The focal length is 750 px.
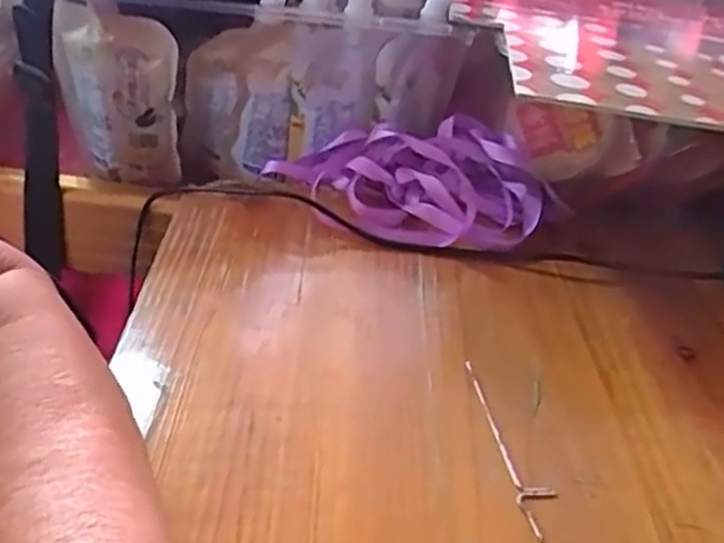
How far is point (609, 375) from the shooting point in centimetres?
36.3

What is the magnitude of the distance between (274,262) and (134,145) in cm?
18.2

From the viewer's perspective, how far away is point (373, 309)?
374 mm

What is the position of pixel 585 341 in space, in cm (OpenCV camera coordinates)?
(11.3, 3.5, 37.8)

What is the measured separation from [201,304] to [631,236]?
0.911 ft

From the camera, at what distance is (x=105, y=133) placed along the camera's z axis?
51.5 centimetres

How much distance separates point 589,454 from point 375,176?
0.216 metres

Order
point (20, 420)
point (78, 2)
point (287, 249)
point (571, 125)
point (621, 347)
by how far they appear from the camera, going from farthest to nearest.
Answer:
1. point (571, 125)
2. point (78, 2)
3. point (287, 249)
4. point (621, 347)
5. point (20, 420)

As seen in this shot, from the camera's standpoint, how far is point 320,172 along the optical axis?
475mm

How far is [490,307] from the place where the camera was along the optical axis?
0.388 m

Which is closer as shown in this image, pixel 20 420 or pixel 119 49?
pixel 20 420

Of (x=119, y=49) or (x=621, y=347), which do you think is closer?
(x=621, y=347)

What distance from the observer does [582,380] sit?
1.157ft

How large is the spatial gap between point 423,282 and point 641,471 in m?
0.145

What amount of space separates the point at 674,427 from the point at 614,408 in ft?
0.087

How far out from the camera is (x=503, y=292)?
1.316ft

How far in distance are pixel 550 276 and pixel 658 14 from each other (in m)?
0.289

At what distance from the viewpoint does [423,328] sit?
0.365 meters

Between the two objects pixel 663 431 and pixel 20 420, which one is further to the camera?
pixel 663 431

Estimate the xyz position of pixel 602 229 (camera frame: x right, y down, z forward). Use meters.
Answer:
(0.152, -0.026, 0.474)

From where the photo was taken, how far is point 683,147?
51.1cm

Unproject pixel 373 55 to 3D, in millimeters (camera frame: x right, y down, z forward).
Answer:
(7, -142, 494)

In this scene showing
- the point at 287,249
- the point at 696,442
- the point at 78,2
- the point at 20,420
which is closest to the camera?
the point at 20,420
